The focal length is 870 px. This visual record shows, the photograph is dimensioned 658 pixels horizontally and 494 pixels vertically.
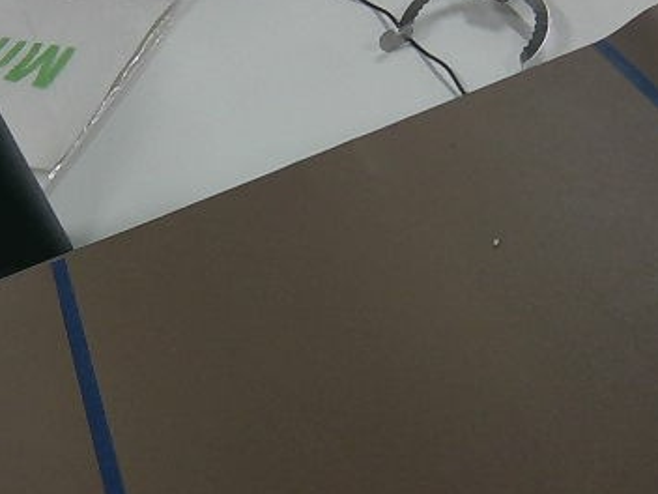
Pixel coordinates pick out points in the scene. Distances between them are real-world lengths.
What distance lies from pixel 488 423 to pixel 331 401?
8.3cm

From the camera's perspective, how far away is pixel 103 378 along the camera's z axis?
0.497 meters

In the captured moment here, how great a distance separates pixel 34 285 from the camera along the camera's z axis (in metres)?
0.547

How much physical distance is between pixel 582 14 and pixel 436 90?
0.164 m

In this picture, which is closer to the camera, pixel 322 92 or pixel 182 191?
pixel 182 191

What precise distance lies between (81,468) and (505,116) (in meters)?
0.348

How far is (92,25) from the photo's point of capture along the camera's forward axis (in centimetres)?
89.0

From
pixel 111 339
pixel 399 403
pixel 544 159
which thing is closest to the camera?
pixel 399 403

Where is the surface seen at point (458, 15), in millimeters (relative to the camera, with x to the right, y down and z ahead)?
(123, -220, 829)

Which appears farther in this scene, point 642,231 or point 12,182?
point 12,182

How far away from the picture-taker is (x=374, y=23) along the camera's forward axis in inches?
33.00

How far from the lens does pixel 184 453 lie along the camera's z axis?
0.462m

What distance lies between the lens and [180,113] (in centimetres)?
79.2

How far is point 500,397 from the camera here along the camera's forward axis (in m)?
0.460

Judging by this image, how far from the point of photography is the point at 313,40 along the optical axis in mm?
834

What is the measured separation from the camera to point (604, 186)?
540 millimetres

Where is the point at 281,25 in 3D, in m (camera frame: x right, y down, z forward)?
(-0.047, -0.219, 0.854)

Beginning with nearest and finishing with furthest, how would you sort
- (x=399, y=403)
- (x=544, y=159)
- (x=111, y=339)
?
(x=399, y=403) → (x=111, y=339) → (x=544, y=159)

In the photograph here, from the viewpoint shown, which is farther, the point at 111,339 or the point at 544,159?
the point at 544,159

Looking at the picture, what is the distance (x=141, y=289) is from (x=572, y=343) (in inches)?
10.07

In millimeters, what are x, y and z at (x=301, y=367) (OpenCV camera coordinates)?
(-15, 67, 486)

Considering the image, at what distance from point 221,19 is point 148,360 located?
1.557 ft

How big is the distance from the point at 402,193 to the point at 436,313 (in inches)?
3.71
